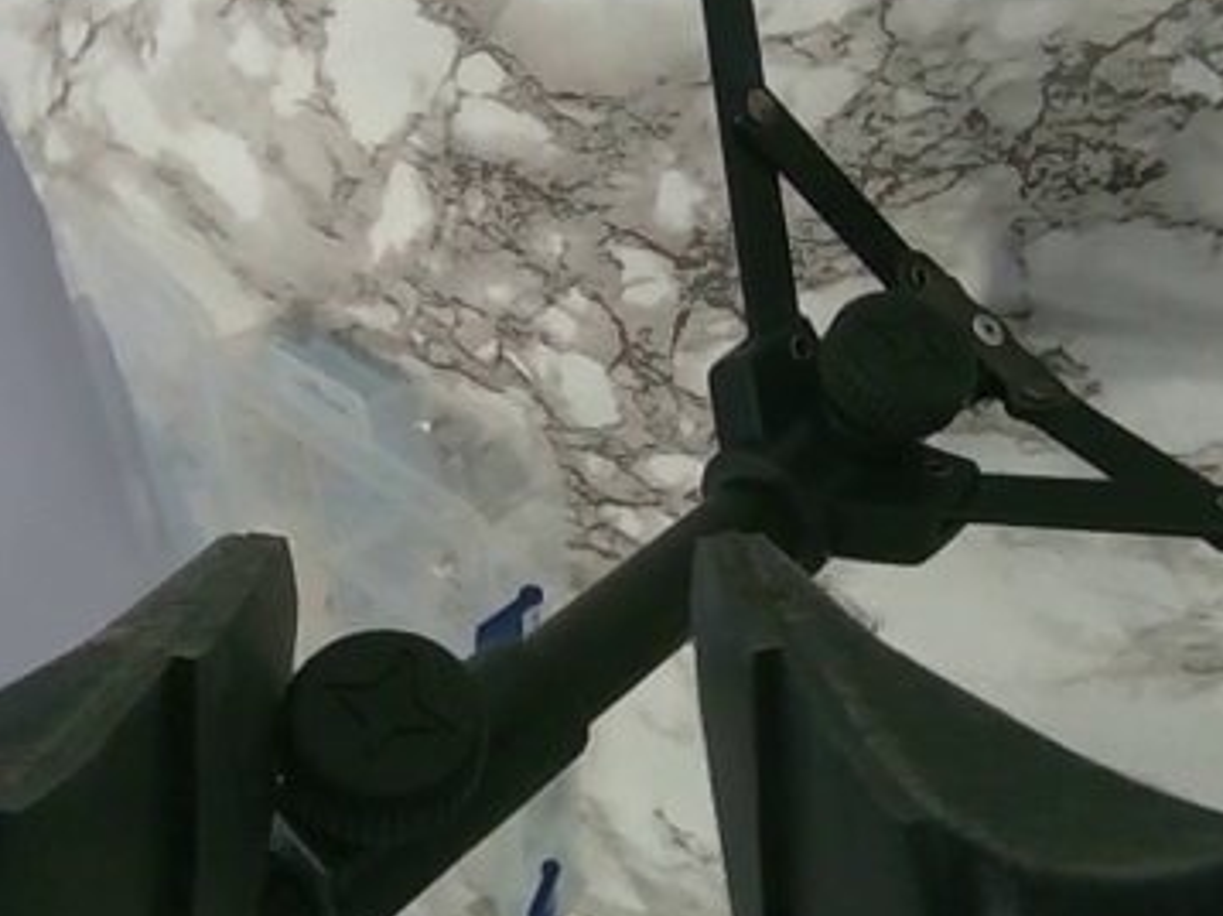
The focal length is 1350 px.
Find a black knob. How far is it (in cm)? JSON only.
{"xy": [380, 719], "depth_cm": 13.5}
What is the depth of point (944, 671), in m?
0.29
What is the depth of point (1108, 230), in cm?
21.7
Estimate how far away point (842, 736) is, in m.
0.09
